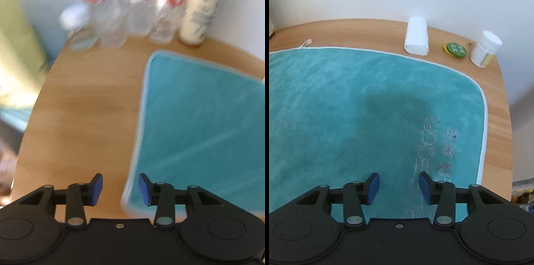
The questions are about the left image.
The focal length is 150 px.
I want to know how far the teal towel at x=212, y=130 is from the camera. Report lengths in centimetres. 24.5 centimetres
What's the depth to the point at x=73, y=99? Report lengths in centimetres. 26.1 centimetres
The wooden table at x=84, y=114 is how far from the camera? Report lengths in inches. 9.9 inches
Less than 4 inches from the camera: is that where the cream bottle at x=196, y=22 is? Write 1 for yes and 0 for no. 0
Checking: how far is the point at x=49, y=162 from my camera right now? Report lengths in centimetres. 22.3 centimetres
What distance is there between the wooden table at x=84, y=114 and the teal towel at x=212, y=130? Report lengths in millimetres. 227 millimetres
